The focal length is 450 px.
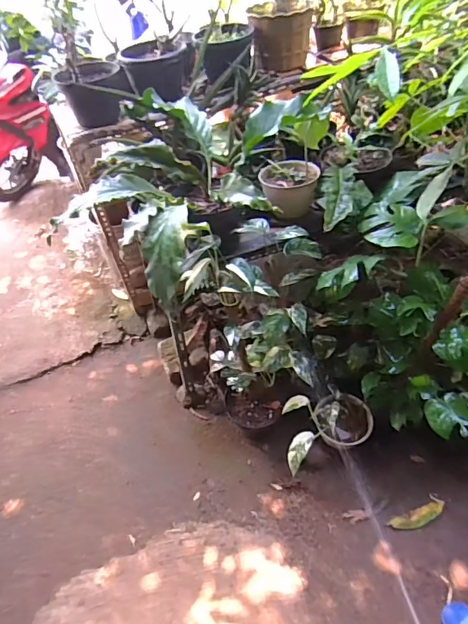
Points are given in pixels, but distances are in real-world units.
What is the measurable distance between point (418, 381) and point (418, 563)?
57.2 centimetres

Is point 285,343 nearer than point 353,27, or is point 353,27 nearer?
point 285,343

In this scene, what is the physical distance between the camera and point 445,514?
1477mm

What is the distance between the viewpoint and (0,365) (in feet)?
6.95

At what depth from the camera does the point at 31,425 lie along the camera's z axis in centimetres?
187.8

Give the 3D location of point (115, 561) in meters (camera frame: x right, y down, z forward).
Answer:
(-0.386, 0.814, 1.457)

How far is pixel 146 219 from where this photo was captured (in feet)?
3.74

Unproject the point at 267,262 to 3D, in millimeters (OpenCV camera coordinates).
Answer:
(99, -149, 1336)

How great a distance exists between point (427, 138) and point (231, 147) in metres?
0.71

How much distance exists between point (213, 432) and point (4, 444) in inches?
34.18

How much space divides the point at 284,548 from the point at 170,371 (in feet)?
2.70

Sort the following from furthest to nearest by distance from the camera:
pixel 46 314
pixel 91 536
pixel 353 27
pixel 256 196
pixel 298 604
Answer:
pixel 46 314
pixel 353 27
pixel 91 536
pixel 298 604
pixel 256 196

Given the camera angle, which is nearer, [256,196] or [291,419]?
[256,196]

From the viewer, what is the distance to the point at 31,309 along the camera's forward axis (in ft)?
7.81

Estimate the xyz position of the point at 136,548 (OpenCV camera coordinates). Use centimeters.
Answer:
(-32.2, 78.5, 148.5)

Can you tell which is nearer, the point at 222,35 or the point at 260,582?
the point at 260,582

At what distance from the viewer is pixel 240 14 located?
180.2cm

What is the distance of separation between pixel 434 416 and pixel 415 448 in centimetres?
34.7

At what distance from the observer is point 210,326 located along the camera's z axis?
203.4 centimetres

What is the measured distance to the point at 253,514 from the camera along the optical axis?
1.53m

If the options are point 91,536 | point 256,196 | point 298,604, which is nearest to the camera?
point 256,196

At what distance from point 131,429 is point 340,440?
827mm

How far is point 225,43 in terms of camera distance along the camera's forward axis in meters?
1.64
